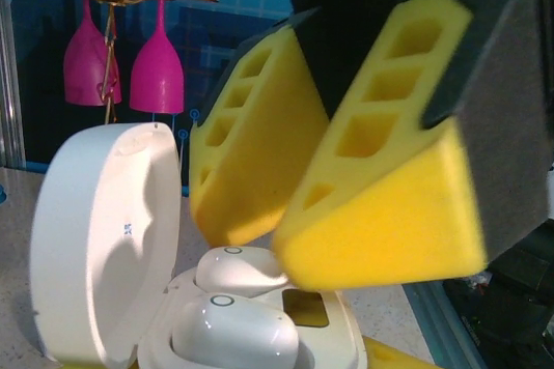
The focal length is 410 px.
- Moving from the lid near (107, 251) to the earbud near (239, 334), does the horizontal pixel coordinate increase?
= yes
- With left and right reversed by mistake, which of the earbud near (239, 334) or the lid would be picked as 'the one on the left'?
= the earbud
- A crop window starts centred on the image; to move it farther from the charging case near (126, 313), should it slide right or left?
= right
